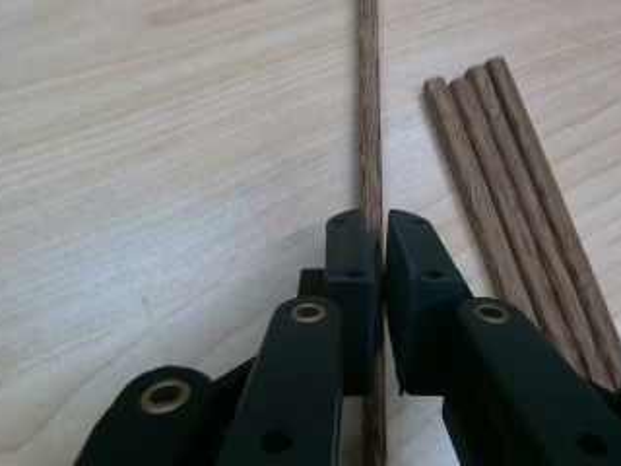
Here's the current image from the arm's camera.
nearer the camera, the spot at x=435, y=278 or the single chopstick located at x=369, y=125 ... spot at x=435, y=278
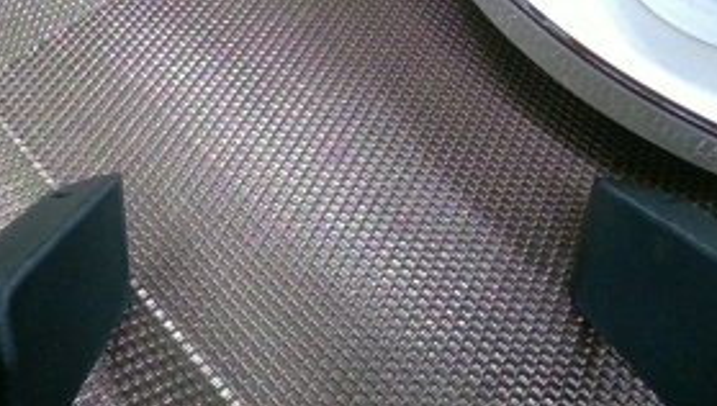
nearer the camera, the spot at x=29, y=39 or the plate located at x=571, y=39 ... plate located at x=571, y=39
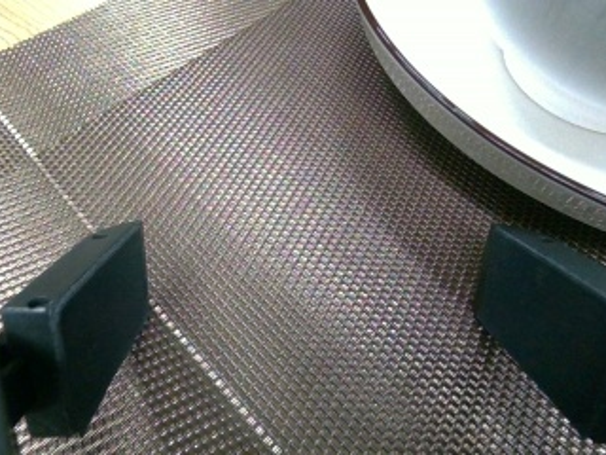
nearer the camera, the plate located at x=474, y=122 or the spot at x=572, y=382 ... spot at x=572, y=382
